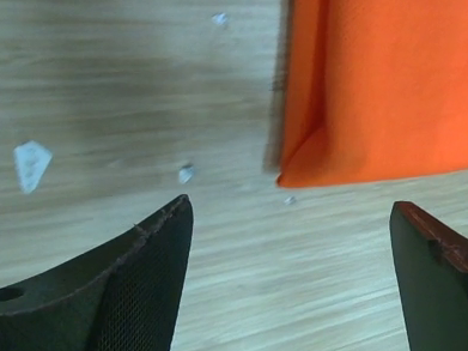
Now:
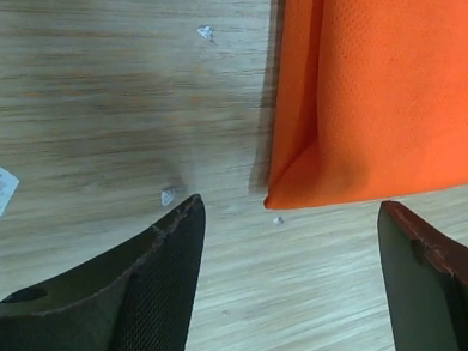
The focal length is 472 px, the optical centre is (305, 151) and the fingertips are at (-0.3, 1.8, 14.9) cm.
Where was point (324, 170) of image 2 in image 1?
[332, 152]
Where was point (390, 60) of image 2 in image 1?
[395, 45]
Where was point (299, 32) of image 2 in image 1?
[308, 20]
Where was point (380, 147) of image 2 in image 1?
[385, 130]
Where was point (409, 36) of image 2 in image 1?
[414, 23]
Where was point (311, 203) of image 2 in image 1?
[321, 183]
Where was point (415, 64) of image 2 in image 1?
[420, 48]
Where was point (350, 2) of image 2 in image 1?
out of view
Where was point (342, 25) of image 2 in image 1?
[348, 13]
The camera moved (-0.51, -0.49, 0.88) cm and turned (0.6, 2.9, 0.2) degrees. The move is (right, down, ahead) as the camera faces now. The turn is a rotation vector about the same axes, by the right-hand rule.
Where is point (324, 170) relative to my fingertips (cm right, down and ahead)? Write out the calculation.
In image 1: (332, 152)
Lens distortion: small
With the camera's turn undone = (332, 152) rotated by (-0.6, -2.9, -0.2) degrees = (308, 157)
Shift in x = 308 - 324 = -16 px
Pixels from centre = 308 - 305 = 3 px
Depth = (focal length · move right - pixels from centre · move ahead) / shift = (472 · (-0.51) - 3 · 0.88) / (-16) = (-240.72 - 2.64) / (-16) = -243.36 / (-16) = 15.2 cm
Right of the camera = (x - centre x) · depth / focal length = (324 - 305) · 15.2 / 472 = 0.6 cm
Down from the camera = (y - centre y) · depth / focal length = (170 - 151) · 15.2 / 472 = 0.6 cm
Offset = (right, down, depth) - fingertips = (0.6, 0.6, 15.2) - (-0.3, 1.8, 14.9) = (0.9, -1.2, 0.3) cm
Would closing now pinch that exact spot? maybe
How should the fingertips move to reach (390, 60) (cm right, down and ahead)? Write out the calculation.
In image 1: (395, 45)
Lens distortion: small
With the camera's turn undone = (395, 45) rotated by (-0.6, -2.9, -0.2) degrees = (370, 51)
Shift in x = 370 - 390 = -20 px
Pixels from centre = 370 - 305 = 65 px
Depth = (focal length · move right - pixels from centre · move ahead) / shift = (472 · (-0.51) - 65 · 0.88) / (-20) = (-240.72 - 57.2) / (-20) = -297.92 / (-20) = 14.9 cm
Right of the camera = (x - centre x) · depth / focal length = (390 - 305) · 14.9 / 472 = 2.7 cm
Down from the camera = (y - centre y) · depth / focal length = (60 - 151) · 14.9 / 472 = -2.9 cm
Offset = (right, down, depth) - fingertips = (2.7, -2.9, 14.9) - (-0.3, 1.8, 14.9) = (3.0, -4.7, 0.0) cm
Would closing now pinch that exact spot? no
